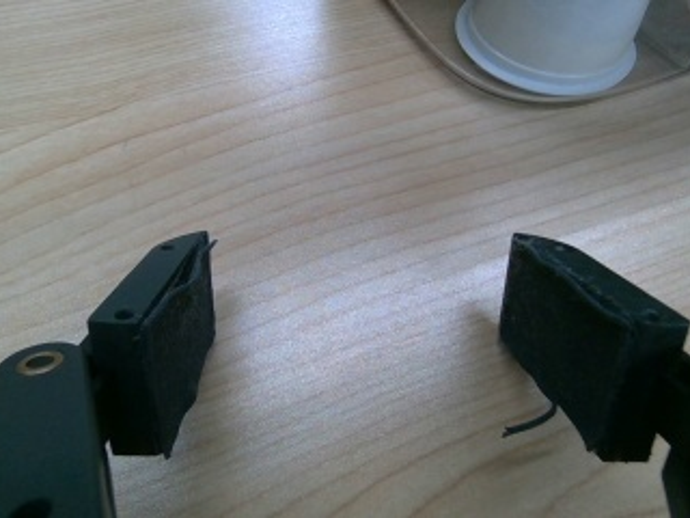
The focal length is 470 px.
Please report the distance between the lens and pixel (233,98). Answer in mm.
It's about 138 mm away.

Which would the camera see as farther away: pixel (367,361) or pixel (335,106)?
pixel (335,106)

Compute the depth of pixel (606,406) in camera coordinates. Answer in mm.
It's 66 mm away.

